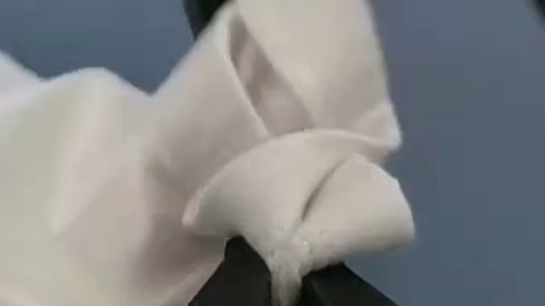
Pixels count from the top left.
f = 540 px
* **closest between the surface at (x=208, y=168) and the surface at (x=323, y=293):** The surface at (x=323, y=293).
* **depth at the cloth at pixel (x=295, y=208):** 9.6 cm.
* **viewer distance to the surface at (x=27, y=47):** 21.8 cm.
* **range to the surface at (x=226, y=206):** 10.2 cm.
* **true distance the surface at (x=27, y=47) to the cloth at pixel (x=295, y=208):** 17.0 cm.
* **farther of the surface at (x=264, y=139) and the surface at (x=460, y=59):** The surface at (x=460, y=59).
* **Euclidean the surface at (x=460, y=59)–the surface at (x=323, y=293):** 20.8 cm.
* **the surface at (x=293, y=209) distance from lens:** 9.6 cm.
